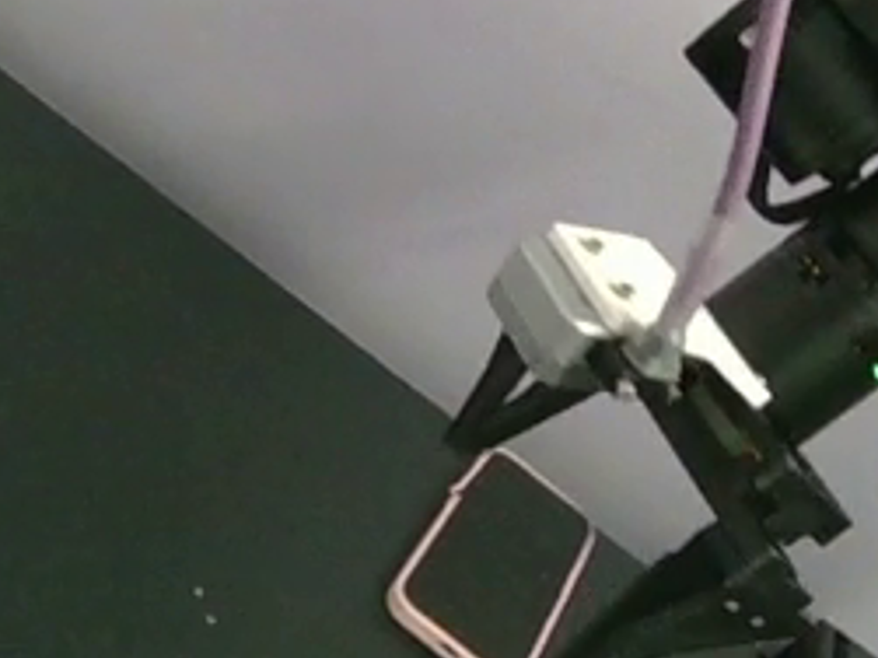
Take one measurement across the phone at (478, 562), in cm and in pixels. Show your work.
True size ≈ 8.0 cm
Opposite edges: (428, 530), (561, 615)
Apparent size = √((561 − 428)² + (615 − 530)²) = 158 px
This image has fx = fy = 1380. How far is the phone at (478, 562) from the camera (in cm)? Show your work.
Distance from the camera = focal length × true size / apparent size = 1380 × 8.0 / 158 = 69.9 cm
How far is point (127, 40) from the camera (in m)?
0.838
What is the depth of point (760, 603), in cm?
41.1
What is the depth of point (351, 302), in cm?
85.1
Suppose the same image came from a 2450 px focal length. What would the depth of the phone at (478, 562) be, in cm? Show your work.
Distance from the camera = focal length × true size / apparent size = 2450 × 8.0 / 158 = 124.1 cm
